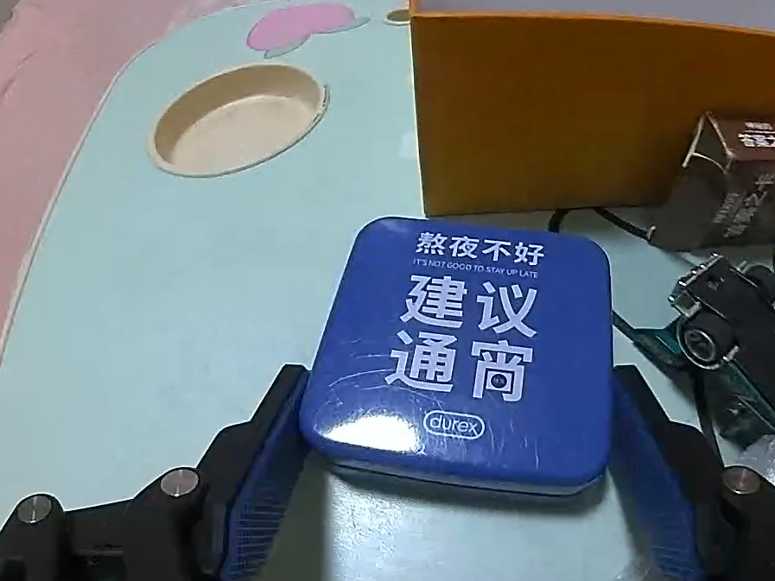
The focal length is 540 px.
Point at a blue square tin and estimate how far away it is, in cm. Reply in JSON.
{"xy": [467, 344], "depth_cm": 11.3}
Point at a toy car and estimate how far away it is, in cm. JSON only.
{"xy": [761, 344], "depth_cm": 10.7}
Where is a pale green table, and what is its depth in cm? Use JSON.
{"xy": [130, 318], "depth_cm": 14.2}
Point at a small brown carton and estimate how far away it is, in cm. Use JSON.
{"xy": [770, 172], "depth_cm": 13.0}
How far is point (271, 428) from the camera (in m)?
0.09
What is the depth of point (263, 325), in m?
0.14
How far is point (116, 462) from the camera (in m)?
0.11
